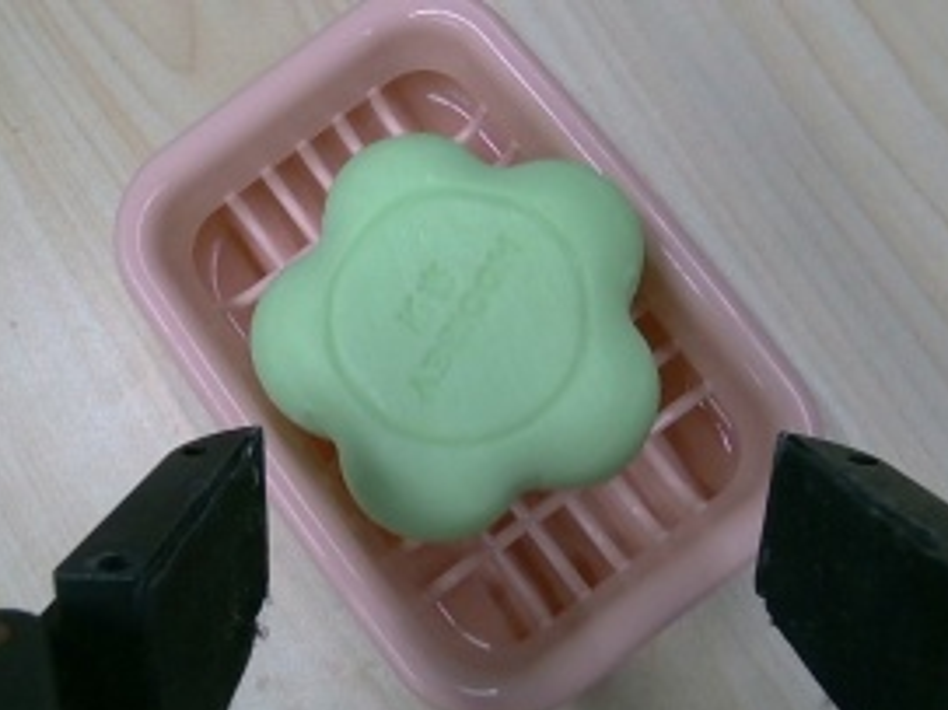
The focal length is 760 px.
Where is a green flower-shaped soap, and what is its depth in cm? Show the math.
Pixel: (460, 334)
Edge pixels: (427, 136), (475, 535)
Size in the image = √((475 − 427)² + (535 − 136)²) = 402 px
Real size ≈ 6.2 cm
Distance = focal length × real size / size in the image = 760 × 6.2 / 402 = 11.7 cm
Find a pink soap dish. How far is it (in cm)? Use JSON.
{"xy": [229, 194], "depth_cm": 14.7}
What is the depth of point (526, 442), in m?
0.111
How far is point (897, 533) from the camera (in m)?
0.072
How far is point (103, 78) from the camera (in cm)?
17.8
